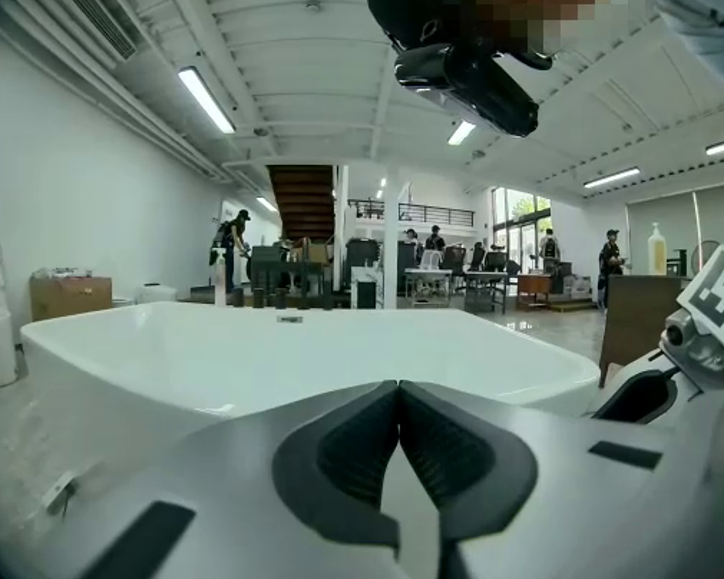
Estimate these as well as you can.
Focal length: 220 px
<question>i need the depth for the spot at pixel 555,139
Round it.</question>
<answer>I'd estimate 197 cm.</answer>
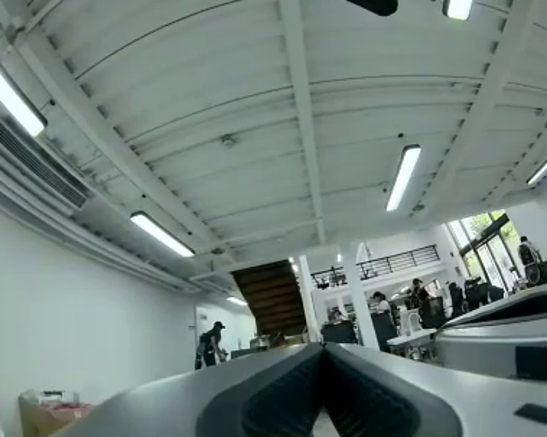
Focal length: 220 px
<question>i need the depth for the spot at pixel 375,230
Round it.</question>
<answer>I'd estimate 360 cm.</answer>
